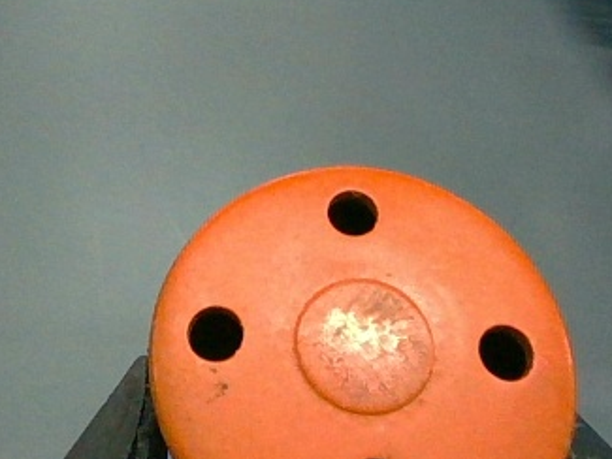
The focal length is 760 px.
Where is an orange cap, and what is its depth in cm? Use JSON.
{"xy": [360, 375], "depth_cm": 7.1}
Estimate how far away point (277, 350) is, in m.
0.073
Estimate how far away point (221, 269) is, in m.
0.078
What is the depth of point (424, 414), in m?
0.071
